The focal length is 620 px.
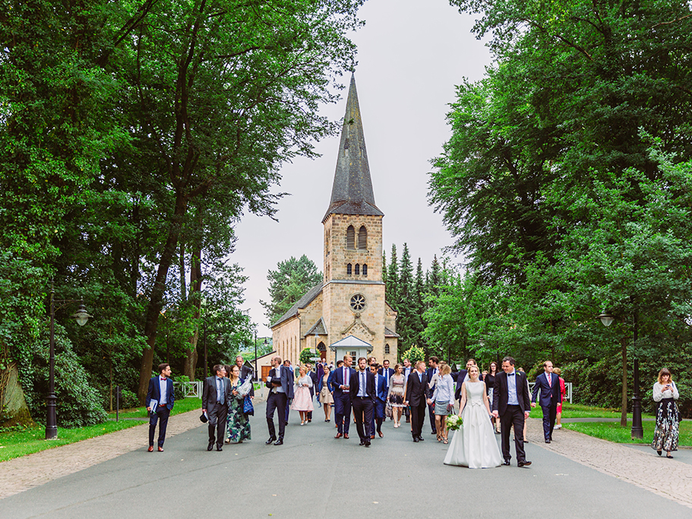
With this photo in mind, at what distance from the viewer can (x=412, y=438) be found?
1540 cm

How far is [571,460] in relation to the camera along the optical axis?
11690 millimetres

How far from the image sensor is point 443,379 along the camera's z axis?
1516cm

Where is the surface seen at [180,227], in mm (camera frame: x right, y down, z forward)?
(-6129, -1180, 23012)

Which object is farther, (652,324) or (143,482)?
(652,324)

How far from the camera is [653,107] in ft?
75.3

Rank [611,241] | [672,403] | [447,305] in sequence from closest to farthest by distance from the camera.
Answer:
[672,403] → [611,241] → [447,305]

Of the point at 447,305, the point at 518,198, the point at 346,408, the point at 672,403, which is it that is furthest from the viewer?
the point at 447,305

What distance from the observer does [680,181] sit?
15114mm

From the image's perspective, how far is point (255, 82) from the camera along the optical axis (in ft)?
79.3

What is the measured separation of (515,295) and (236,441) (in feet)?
56.0

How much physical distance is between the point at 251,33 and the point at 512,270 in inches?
704

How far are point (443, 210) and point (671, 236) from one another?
842 inches

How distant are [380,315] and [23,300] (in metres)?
48.5

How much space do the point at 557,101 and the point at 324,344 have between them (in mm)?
43479

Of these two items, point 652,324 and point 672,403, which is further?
point 652,324

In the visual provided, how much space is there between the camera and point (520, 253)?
2938cm

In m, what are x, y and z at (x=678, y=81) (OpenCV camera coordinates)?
(12.28, -6.56, 22.96)

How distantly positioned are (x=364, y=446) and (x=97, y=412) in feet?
29.8

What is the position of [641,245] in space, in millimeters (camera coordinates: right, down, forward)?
(7050, -325, 14840)

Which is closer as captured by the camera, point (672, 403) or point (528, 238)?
point (672, 403)

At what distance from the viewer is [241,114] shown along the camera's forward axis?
81.3 ft

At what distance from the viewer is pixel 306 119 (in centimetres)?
2573
